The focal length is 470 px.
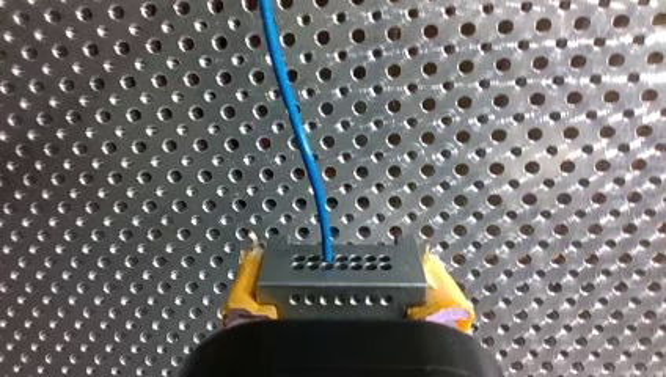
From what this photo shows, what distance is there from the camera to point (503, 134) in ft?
0.91

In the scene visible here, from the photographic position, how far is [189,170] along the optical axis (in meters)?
0.30

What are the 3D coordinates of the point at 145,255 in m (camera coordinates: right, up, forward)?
(-0.130, -0.037, 0.325)

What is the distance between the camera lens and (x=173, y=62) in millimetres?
286

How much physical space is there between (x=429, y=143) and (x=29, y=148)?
257mm

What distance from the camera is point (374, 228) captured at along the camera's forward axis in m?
0.30

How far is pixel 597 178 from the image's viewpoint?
0.28 m

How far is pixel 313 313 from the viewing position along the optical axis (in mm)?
116

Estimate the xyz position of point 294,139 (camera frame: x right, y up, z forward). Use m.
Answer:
(-0.025, 0.039, 0.293)

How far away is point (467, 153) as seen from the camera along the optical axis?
0.28m

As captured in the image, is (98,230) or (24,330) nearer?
(98,230)

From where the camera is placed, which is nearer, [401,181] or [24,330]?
[401,181]

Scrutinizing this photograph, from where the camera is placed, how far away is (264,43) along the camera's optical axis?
273 mm

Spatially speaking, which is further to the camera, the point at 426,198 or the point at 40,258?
the point at 40,258

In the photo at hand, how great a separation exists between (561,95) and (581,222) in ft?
0.26

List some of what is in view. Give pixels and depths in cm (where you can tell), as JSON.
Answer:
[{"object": "blue cable", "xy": [303, 142]}, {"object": "small grey connector", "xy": [341, 272], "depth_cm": 11.6}]

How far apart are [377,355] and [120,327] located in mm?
321

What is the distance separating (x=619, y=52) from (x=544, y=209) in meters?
0.10
